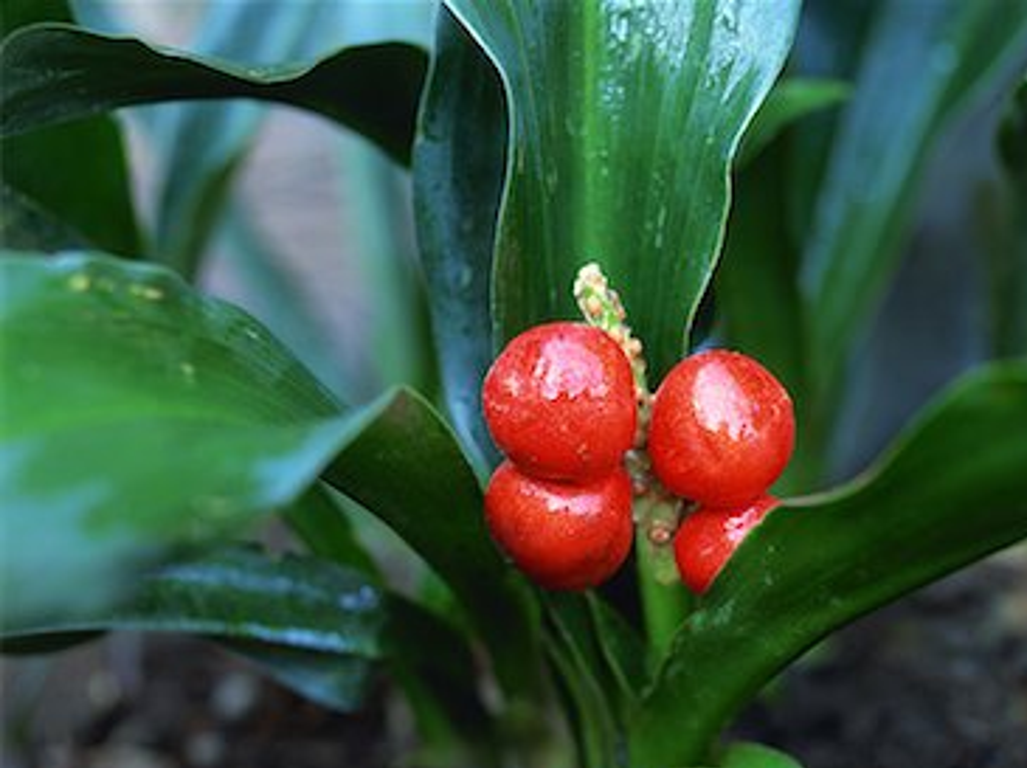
What's the actual width across the red berry located at x=561, y=403?
Close to 0.011 metres.
Quick check: width of the cluster of red berry located at x=592, y=440?
Just about 0.022 metres.
